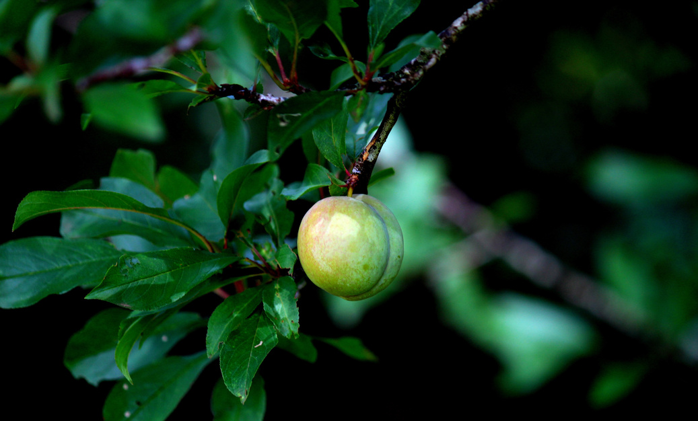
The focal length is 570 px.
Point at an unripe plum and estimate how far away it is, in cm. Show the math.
Position in the image: (350, 246)
Edges: (307, 211), (392, 281)
Size in pixels = √((392 - 307)² + (281 - 211)²) = 110 px
True size ≈ 3.9 cm
Distance = focal length · true size / size in pixels = 570 · 3.9 / 110 = 20.2 cm
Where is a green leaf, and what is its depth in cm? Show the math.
Position in the image: (85, 202)
Edges: (19, 203), (196, 233)
Size in pixels = √((196 - 19)² + (233 - 203)²) = 180 px
True size ≈ 6.4 cm
Distance = focal length · true size / size in pixels = 570 · 6.4 / 180 = 20.3 cm
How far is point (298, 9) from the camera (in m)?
0.173
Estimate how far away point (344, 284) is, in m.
0.203
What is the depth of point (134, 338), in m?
0.209
